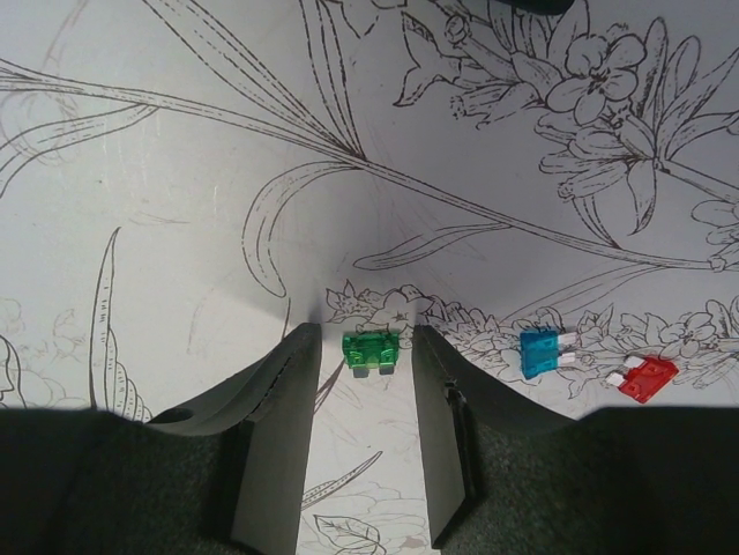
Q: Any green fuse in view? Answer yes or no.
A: yes
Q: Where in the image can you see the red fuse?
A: (647, 379)
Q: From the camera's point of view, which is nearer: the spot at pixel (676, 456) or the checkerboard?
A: I can't spot any checkerboard.
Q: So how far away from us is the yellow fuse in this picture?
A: I can't spot any yellow fuse.
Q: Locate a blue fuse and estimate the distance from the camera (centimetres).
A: (538, 352), 15.6 cm
